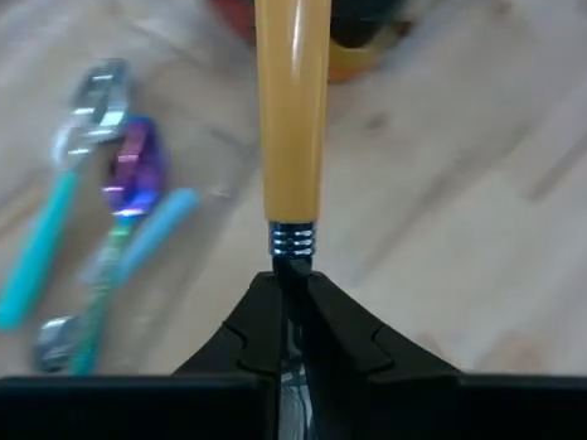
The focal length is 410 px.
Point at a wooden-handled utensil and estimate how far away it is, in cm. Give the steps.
Position in the image: (292, 100)
Opposite edges: (261, 121), (324, 121)
Span in pixels = 324 - 261 = 63 px
Actual span ≈ 1.4 cm
Depth = focal length * actual span / span in pixels = 410 * 1.4 / 63 = 9.1 cm
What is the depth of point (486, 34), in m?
0.328
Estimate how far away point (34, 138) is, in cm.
29.6
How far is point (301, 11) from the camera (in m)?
0.084
